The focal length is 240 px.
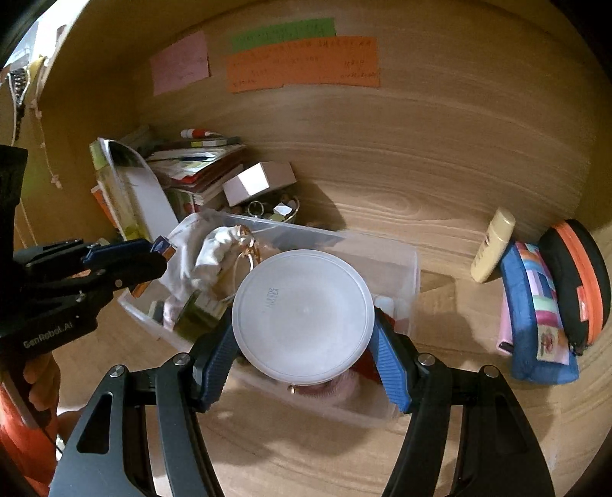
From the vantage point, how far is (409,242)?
12.49 inches

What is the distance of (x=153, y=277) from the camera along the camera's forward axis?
0.134 metres

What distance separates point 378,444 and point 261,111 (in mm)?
395

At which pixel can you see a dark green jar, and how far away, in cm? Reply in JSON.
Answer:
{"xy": [191, 317], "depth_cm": 15.1}

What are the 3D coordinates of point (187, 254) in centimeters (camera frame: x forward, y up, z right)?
(19.1, 0.0, -10.1)

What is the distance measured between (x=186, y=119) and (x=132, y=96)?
180mm

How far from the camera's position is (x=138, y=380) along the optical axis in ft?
0.203

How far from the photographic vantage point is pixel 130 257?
11.9 centimetres

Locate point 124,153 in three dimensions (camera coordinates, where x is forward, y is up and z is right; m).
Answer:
(0.209, 0.124, -0.219)

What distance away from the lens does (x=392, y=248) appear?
213 millimetres

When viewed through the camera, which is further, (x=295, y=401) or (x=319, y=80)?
(x=319, y=80)

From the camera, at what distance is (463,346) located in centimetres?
19.6

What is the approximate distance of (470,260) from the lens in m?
0.283

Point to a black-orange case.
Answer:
[578,283]

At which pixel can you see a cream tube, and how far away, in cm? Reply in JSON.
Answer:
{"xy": [493, 245], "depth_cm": 21.2}

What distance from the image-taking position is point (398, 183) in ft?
0.898

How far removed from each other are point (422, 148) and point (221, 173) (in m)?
0.256

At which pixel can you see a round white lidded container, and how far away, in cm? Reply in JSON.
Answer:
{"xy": [303, 315], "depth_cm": 10.1}

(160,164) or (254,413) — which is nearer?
(254,413)

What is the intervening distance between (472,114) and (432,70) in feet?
0.210

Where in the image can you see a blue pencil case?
(536, 314)

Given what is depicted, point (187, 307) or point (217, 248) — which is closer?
point (187, 307)
